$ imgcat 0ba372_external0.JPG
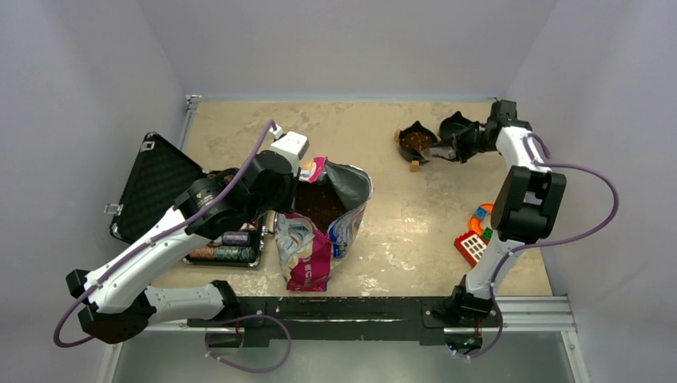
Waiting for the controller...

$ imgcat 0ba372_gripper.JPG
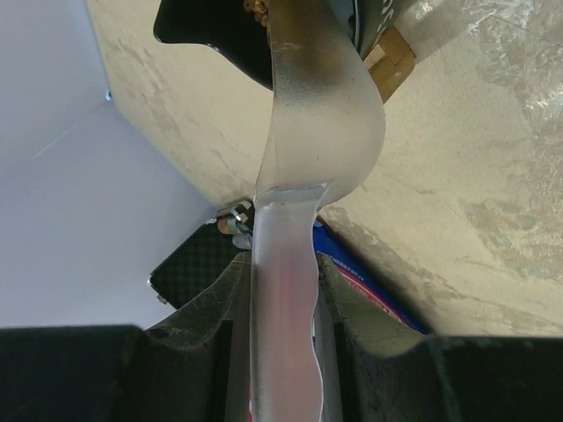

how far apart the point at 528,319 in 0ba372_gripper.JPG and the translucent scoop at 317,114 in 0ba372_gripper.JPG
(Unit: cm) 30.3 centimeters.
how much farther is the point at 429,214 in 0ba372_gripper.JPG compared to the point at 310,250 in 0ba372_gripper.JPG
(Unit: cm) 18.1 centimeters.
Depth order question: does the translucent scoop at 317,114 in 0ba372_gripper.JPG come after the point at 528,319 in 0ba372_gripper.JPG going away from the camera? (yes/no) No.
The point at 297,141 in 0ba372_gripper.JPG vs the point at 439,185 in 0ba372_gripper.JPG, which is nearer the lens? The point at 297,141 in 0ba372_gripper.JPG.
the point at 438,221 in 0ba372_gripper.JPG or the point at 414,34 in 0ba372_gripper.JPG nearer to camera The point at 414,34 in 0ba372_gripper.JPG.
